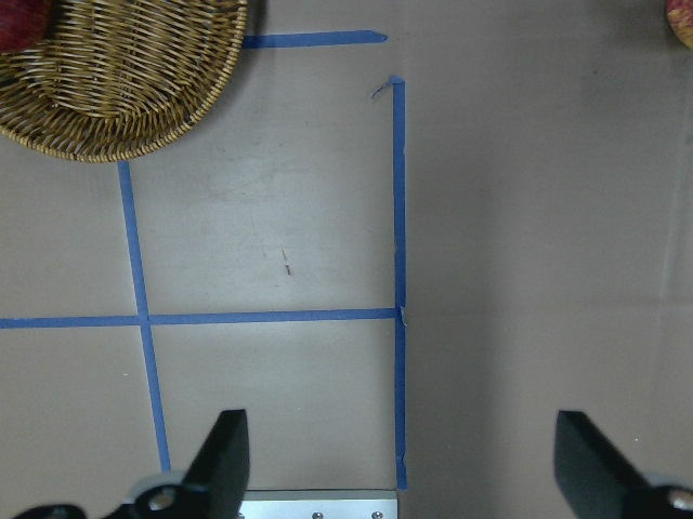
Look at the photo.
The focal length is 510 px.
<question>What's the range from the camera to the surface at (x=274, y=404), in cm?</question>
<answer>49.3 centimeters</answer>
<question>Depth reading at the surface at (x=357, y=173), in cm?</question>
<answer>43.2 centimeters</answer>
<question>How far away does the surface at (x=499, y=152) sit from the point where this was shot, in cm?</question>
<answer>42.6 centimeters</answer>
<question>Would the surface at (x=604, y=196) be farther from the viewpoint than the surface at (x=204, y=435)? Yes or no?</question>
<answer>no</answer>
